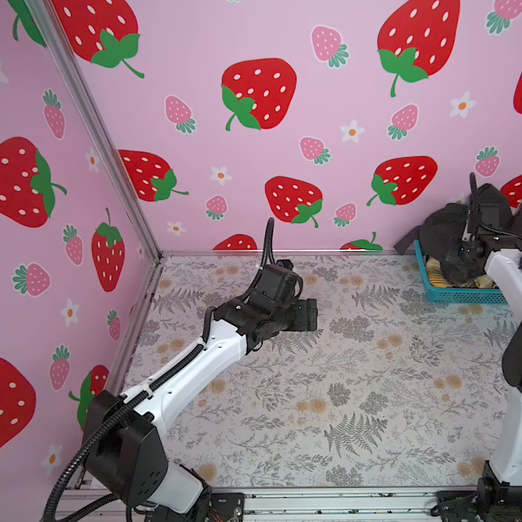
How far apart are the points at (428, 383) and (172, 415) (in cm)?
68.4
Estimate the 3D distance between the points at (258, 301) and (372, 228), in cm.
68.1
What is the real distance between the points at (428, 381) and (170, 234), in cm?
91.7
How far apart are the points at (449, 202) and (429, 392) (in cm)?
58.2
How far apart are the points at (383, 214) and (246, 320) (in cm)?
73.5
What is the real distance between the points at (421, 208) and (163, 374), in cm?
92.7
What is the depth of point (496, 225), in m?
0.76
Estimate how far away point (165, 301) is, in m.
1.11
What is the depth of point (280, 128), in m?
0.94
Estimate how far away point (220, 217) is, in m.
1.17
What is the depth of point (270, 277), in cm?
62.9
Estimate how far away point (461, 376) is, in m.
0.95
